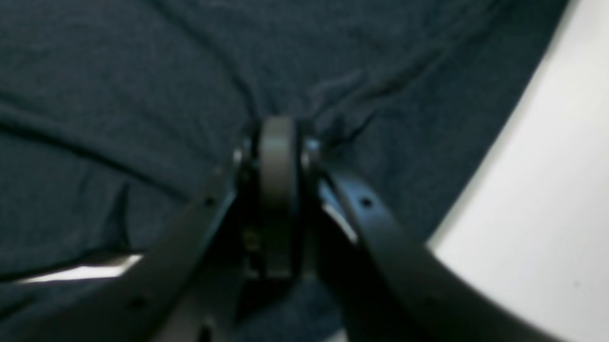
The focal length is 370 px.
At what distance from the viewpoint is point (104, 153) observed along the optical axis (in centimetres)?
18.5

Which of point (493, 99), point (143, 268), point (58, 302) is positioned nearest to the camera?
point (143, 268)

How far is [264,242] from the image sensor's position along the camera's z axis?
9.9cm

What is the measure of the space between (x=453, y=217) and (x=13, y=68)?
0.824 feet

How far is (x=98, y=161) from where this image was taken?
0.18 m

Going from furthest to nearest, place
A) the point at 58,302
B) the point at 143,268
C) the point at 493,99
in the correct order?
the point at 493,99 > the point at 58,302 > the point at 143,268

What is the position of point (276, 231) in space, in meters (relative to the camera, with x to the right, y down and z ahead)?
(-0.007, 0.016, 0.097)

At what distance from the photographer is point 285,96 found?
0.20 m

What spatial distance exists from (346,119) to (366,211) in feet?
0.38

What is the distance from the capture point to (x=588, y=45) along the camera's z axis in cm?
21.7

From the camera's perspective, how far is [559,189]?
181 mm

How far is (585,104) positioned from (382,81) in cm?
10.7

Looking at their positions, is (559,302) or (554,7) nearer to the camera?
(559,302)

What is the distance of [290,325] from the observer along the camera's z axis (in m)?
0.15

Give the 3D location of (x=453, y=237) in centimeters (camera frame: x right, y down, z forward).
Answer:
(6.7, 3.0, 17.0)

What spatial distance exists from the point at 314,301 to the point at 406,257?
98mm

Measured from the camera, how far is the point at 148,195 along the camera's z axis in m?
0.18

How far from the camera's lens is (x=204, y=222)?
77 mm

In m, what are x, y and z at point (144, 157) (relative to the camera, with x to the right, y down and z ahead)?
(-0.081, -0.007, 0.185)

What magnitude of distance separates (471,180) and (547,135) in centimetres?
4.9

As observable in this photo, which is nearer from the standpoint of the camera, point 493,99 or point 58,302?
point 58,302

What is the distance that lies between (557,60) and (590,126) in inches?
1.69
